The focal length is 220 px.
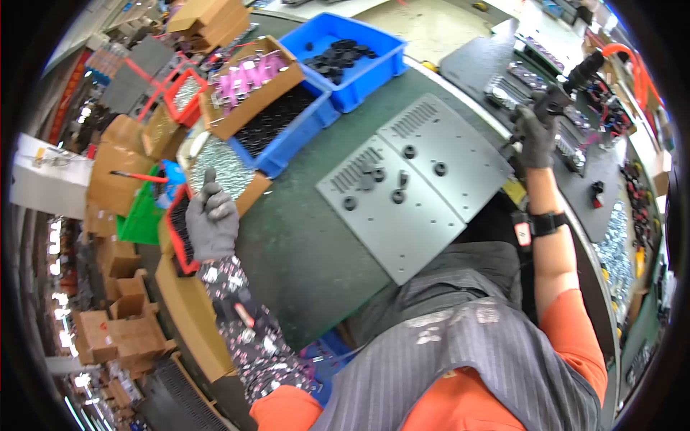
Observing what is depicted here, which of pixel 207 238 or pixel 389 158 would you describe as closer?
pixel 207 238

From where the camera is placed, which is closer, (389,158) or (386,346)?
(386,346)

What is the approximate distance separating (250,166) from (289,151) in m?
0.086

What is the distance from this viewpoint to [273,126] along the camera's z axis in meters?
0.425

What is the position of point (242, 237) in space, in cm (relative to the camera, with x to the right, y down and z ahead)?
(-22.6, 3.4, 44.3)

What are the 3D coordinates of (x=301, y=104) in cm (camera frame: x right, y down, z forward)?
(-9.7, -25.1, 41.9)

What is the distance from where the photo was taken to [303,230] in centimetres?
40.3

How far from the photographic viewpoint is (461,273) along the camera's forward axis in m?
0.425

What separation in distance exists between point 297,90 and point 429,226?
15.44 inches

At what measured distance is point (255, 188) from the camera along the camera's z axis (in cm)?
42.7

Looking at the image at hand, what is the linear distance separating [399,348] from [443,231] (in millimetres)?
196

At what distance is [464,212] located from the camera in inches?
13.09

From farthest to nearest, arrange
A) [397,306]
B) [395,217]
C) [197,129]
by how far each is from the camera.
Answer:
[197,129], [397,306], [395,217]

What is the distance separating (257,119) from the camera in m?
0.415

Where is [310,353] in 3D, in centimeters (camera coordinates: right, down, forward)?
(-13.2, 47.9, 70.0)

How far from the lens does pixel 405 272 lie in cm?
34.4

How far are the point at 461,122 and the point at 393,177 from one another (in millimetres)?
186

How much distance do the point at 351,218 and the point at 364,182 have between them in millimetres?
66

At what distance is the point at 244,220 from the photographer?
44.6 cm

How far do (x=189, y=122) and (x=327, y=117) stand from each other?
1.421 ft

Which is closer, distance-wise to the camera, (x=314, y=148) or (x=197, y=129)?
(x=314, y=148)

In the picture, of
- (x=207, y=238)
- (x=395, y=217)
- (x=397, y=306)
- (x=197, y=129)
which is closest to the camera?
(x=207, y=238)

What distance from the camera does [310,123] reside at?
0.383 m
